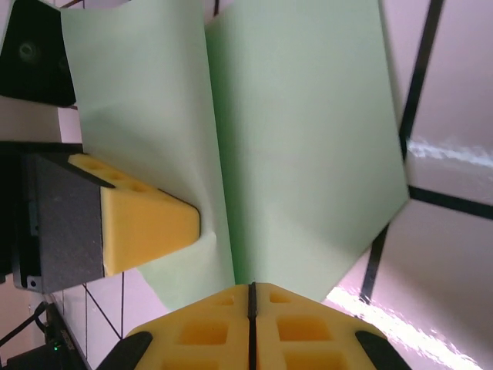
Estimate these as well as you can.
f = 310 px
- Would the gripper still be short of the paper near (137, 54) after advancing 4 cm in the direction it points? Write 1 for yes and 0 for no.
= 1
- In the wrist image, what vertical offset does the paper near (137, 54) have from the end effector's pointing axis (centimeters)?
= up by 6.6
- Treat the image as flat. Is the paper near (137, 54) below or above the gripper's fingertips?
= above
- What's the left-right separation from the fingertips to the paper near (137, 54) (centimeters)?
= left by 4.7
